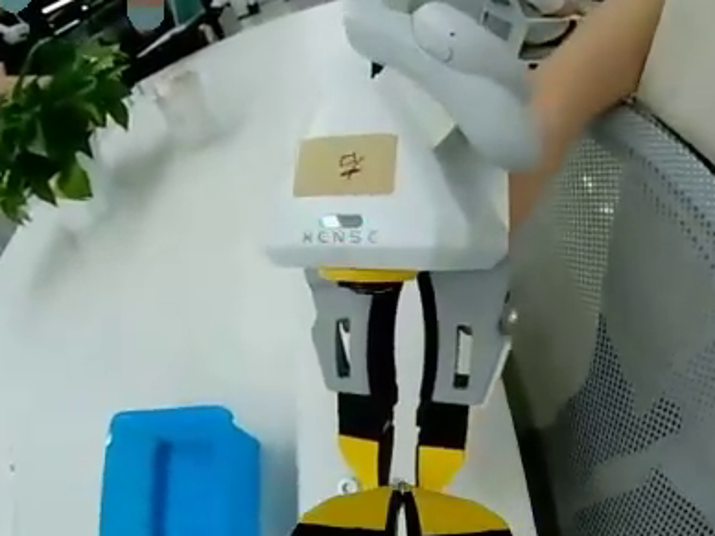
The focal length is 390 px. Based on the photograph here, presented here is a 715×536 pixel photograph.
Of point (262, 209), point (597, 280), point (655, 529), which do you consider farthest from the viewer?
point (262, 209)

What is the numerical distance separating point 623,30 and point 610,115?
0.057 meters

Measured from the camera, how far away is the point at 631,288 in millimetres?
193

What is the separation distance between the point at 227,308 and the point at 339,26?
94.7 centimetres

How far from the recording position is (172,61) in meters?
1.447

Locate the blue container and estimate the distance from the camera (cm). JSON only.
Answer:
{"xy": [185, 511], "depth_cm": 23.6}

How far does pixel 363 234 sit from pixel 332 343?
0.090 m

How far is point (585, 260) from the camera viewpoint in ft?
0.755

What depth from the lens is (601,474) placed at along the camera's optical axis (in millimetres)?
187

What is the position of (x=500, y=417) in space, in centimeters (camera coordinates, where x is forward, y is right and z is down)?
(22.8, 9.2, 9.7)

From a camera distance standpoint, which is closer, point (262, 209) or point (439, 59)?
point (439, 59)

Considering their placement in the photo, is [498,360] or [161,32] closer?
[498,360]

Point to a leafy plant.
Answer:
(45, 133)

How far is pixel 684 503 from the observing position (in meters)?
0.122

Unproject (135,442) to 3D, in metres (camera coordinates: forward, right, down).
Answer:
(0.252, -0.183, 0.133)

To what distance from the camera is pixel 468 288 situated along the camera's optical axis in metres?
0.142

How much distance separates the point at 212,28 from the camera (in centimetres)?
149.4

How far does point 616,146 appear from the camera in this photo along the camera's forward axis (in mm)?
192

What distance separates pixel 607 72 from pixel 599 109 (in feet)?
0.077
